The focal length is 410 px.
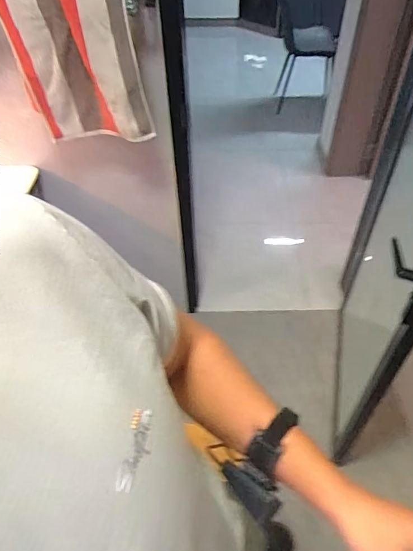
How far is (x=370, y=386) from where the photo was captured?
104.0 centimetres

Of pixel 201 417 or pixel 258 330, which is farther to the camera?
pixel 258 330

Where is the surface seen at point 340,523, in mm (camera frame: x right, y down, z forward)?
(123, 227, 375)

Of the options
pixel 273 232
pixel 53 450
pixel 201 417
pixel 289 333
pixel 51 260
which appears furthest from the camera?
pixel 273 232

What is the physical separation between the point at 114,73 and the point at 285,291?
1.294 metres

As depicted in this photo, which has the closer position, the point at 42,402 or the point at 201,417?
the point at 42,402

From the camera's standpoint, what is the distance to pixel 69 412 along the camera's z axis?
22.7cm

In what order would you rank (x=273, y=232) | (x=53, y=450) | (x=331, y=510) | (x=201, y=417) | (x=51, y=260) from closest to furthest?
(x=53, y=450) → (x=51, y=260) → (x=331, y=510) → (x=201, y=417) → (x=273, y=232)

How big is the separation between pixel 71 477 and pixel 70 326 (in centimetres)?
7.9

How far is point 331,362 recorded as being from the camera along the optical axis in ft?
5.872

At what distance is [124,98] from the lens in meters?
1.044

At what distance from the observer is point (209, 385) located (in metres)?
0.450

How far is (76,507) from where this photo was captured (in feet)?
0.704

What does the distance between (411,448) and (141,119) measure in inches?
47.50

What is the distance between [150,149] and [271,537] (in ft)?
4.376

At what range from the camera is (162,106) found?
122.4 centimetres

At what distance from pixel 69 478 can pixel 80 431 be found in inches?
0.88

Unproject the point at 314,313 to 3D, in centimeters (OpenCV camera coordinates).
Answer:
(50.2, 17.8, 189.2)

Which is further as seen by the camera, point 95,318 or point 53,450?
point 95,318

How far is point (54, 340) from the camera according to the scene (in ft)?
0.770

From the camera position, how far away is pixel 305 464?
1.327 ft

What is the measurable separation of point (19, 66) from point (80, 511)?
3.651 ft

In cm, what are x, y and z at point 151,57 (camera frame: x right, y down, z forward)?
(-14.7, -58.6, 110.9)
